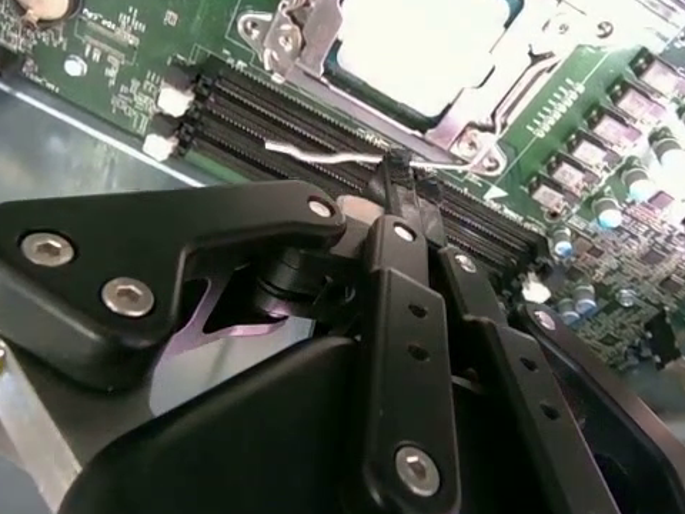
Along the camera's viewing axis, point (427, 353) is 8 cm out.
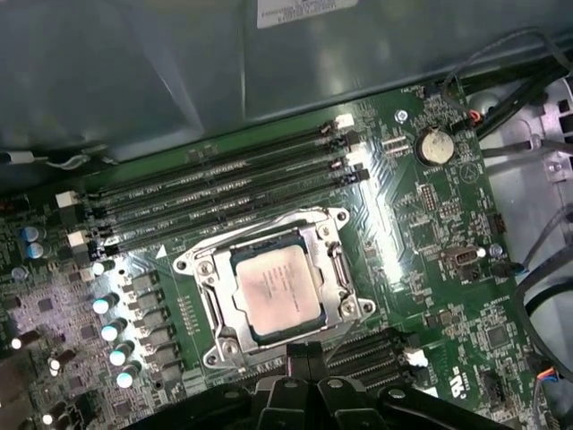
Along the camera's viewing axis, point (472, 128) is 22 cm out.
